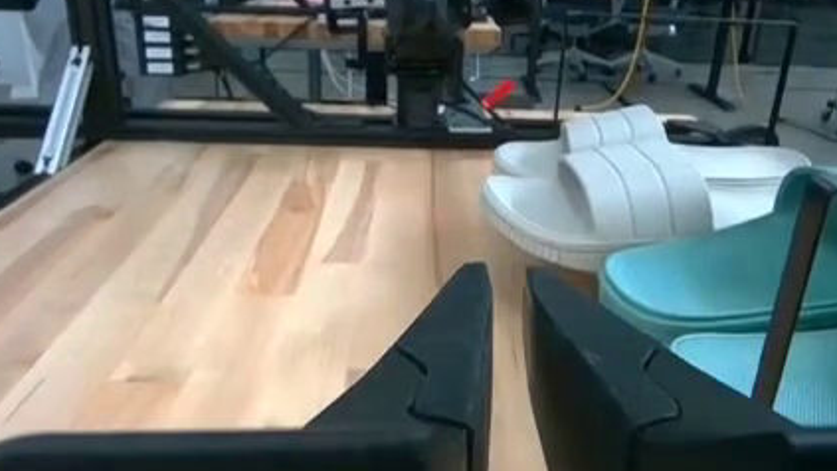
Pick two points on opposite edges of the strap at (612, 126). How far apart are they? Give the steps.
Physical size ≈ 7.7 cm
Edges: (563, 133), (661, 121)
Size in pixels = √((661 − 563)² + (133 − 121)²) = 99 px
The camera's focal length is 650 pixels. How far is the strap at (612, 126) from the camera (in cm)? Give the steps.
Depth = focal length × physical size / size in pixels = 650 × 7.7 / 99 = 50.6 cm
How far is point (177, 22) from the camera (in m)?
0.70
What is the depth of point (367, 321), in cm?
42.4
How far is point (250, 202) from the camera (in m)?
0.59
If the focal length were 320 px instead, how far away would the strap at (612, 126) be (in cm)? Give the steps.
Depth = focal length × physical size / size in pixels = 320 × 7.7 / 99 = 24.9 cm
